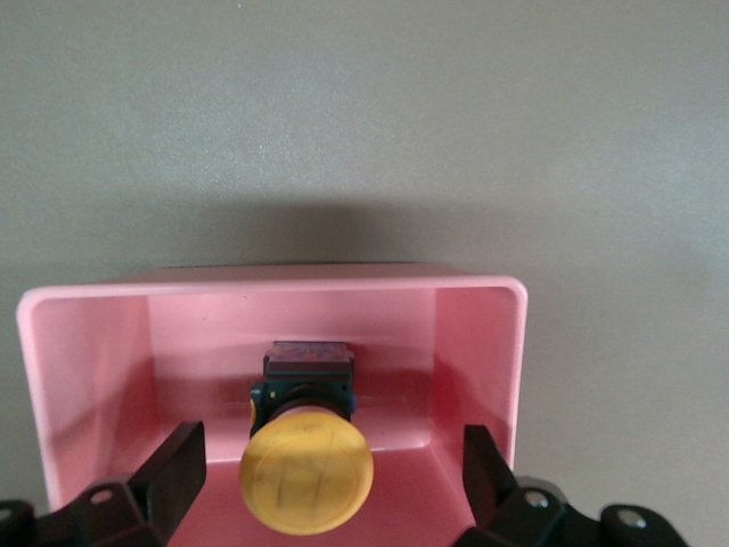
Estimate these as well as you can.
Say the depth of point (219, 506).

7.2 inches

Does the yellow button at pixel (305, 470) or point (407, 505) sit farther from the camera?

point (407, 505)

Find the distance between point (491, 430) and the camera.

6.4 inches

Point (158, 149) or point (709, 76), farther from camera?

point (709, 76)

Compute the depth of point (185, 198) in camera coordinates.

7.2 inches

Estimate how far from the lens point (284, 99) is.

7.2 inches

